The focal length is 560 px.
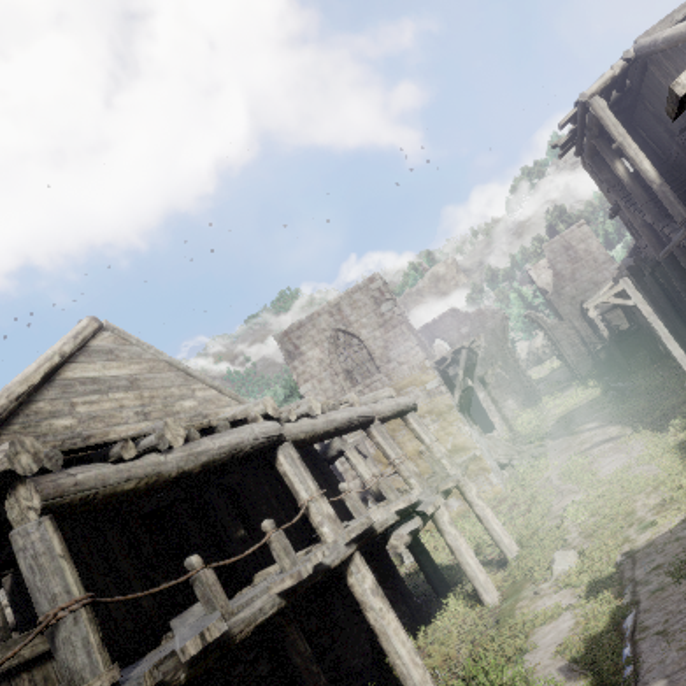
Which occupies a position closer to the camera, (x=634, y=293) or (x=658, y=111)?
(x=634, y=293)

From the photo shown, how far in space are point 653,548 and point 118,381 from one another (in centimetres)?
1027

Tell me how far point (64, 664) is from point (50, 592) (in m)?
0.64

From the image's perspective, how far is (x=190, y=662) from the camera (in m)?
6.13

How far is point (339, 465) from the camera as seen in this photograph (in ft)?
86.6

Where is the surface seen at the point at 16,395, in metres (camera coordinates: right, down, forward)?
(-5.34, 0.81, 9.54)

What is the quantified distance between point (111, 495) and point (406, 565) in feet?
60.9

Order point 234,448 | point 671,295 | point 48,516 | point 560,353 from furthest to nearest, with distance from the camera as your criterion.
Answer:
1. point 560,353
2. point 671,295
3. point 234,448
4. point 48,516

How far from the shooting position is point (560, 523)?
1470 centimetres

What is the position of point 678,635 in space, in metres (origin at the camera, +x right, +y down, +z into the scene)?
(3.85, 3.32, 6.69)

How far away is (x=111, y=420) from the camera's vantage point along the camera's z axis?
10906 millimetres

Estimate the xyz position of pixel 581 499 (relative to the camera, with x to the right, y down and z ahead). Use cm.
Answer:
(666, 427, 1593)

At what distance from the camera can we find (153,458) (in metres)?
7.73

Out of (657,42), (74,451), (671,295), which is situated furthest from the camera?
(671,295)

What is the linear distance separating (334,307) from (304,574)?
20.5 metres

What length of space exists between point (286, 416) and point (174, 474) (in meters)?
3.58

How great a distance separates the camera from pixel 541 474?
22305mm

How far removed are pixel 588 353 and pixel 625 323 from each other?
375 cm

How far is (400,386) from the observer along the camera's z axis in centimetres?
2589

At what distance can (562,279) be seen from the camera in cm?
4674

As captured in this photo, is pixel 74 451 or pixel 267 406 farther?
pixel 267 406

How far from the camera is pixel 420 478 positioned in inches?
526
